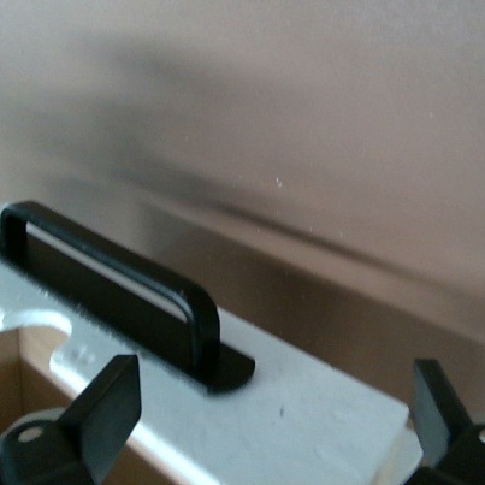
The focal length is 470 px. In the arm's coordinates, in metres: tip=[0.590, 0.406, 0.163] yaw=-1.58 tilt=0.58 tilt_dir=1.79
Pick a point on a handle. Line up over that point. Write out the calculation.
Handle: at (181, 291)
Where the gripper would land: (428, 239)
Gap right in the picture ≈ -0.057 m
Gap up in the picture ≈ 0.012 m (as if seen from straight overhead; perspective puts the point's pixel below the landing spot)
Picture right, in the arm's axes = (cos(yaw), sin(yaw)) = (cos(-1.58), sin(-1.58)) = (-0.009, -1.000)
Picture up, in the arm's axes = (-sin(yaw), cos(yaw)) = (1.000, -0.009)
Move = gap right × picture right + gap up × picture up = -0.057 × (-0.009, -1.000) + 0.012 × (1.000, -0.009) = (0.013, 0.057) m
Goal = tip + move = (0.590, 0.406) + (0.013, 0.057) = (0.603, 0.463) m
Length of the move = √(0.013² + 0.057²) = 0.058 m
Lined up before moving (within 0.02 m)? 0.058 ≥ 0.02, so no
